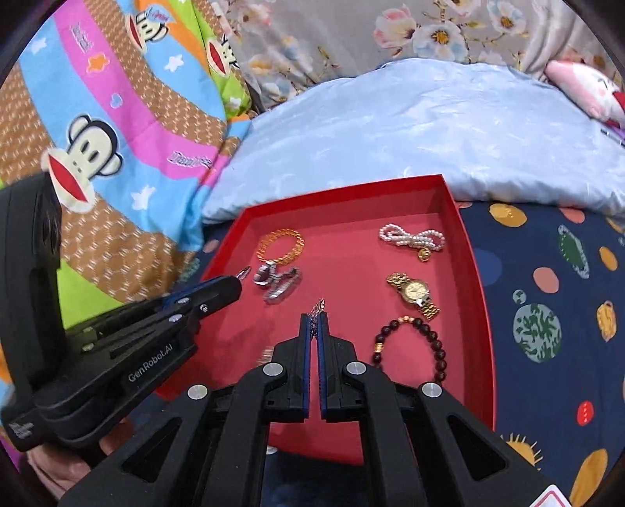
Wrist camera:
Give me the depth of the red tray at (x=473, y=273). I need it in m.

0.134m.

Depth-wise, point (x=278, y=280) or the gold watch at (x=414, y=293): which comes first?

The gold watch at (x=414, y=293).

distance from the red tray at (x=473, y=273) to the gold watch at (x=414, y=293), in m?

0.052m.

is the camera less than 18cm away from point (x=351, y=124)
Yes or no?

No.

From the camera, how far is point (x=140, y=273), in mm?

306mm.

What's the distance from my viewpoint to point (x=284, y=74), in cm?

79.6cm.

